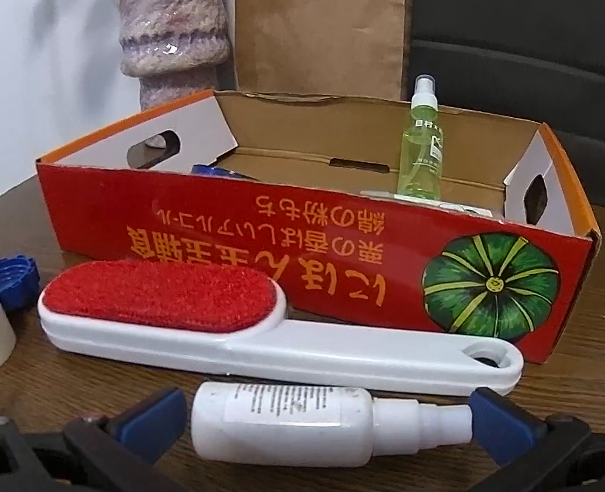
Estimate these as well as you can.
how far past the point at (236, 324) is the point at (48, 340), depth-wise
3.1 centimeters

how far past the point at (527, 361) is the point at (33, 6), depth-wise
41.0 centimeters

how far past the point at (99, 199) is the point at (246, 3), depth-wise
21.4 centimeters

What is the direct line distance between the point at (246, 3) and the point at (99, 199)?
33.8 centimeters

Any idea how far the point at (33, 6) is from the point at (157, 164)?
57.6 centimeters

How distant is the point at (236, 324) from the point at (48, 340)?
11.9 centimeters

